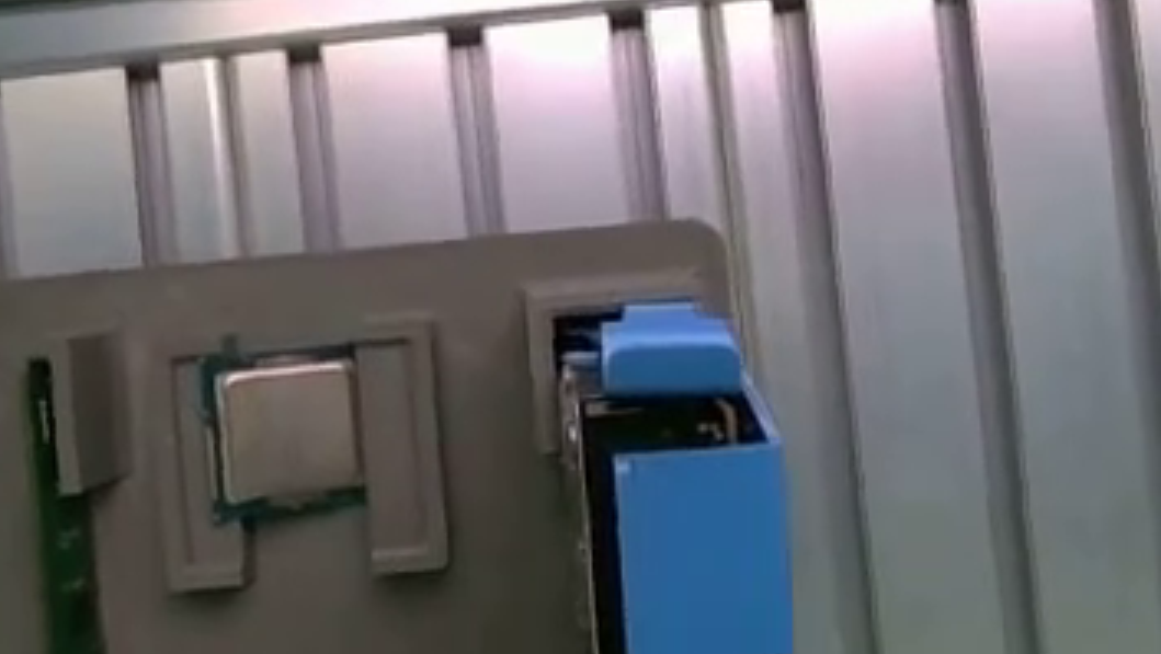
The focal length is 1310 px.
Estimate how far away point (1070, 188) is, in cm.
31.9
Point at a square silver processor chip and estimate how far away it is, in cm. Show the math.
Location: (287, 415)
Edge pixels: (281, 362), (293, 503)
Size in the image = sqrt((293 - 281)**2 + (503 - 362)**2) = 142 px
Actual size ~ 3.3 cm
Distance from the camera = focal length * actual size / size in the image = 1310 * 3.3 / 142 = 30.4 cm
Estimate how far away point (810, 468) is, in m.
0.317
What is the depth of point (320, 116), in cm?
31.9
